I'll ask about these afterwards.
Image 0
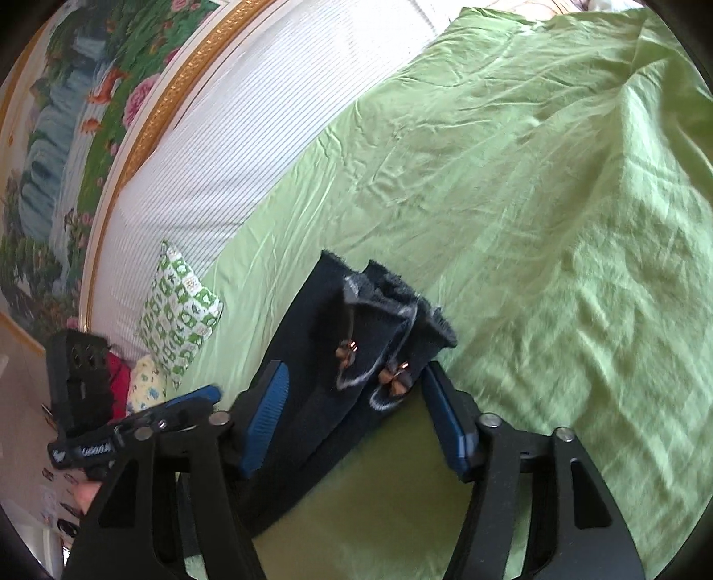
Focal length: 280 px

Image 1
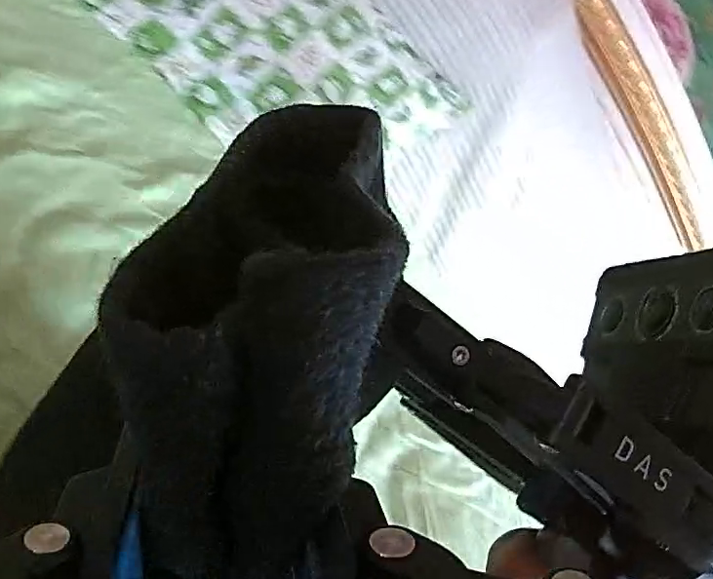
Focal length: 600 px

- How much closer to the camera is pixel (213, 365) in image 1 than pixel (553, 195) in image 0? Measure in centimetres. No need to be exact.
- 2cm.
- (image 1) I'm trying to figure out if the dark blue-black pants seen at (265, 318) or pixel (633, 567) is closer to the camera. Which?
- The dark blue-black pants seen at (265, 318).
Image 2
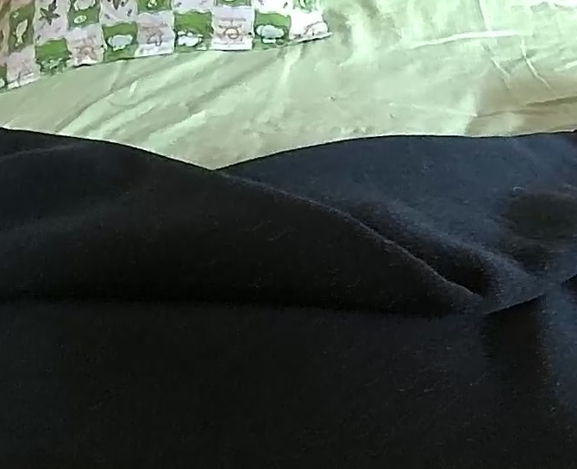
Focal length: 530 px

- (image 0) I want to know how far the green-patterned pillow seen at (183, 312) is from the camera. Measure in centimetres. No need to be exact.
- 53cm.
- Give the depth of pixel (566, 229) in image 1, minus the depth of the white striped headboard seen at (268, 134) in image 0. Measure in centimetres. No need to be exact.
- 29cm.
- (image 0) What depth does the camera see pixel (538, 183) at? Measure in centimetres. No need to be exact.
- 11cm.
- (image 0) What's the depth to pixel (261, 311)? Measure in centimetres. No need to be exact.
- 42cm.
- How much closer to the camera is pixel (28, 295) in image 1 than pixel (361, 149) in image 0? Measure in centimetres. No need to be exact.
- 10cm.
